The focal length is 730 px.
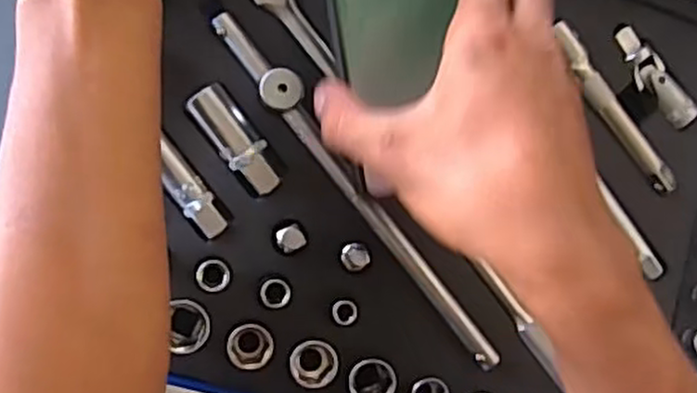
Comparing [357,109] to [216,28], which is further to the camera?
[216,28]

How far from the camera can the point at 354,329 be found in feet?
1.296

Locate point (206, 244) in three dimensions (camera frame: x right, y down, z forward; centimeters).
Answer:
(-7.5, 2.6, 38.7)

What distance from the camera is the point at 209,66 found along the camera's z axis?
394 millimetres

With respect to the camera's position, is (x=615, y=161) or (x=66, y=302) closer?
(x=66, y=302)

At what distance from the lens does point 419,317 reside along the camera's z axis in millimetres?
405

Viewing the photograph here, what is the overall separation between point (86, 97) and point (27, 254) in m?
0.069

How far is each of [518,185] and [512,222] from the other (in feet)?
0.047

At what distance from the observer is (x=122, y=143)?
1.025 ft

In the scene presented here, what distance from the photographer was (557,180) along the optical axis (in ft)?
0.919

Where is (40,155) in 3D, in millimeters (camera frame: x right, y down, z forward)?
(-126, -17, 298)

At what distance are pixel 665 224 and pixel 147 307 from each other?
0.308 metres

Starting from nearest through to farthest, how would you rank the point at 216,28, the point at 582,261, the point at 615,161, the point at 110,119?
1. the point at 582,261
2. the point at 110,119
3. the point at 216,28
4. the point at 615,161

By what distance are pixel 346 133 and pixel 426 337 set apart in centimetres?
13.9

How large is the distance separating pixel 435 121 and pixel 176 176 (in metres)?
0.154

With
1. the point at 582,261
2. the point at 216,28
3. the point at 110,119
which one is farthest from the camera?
the point at 216,28

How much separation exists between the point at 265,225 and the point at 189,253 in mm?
43

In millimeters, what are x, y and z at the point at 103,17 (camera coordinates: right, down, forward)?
(-105, -77, 314)

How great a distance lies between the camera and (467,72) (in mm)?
297

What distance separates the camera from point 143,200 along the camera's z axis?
1.037 feet

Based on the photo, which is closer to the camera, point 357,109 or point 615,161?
point 357,109

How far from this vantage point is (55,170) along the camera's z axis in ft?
0.976

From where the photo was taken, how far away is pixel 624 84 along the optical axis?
0.440 metres
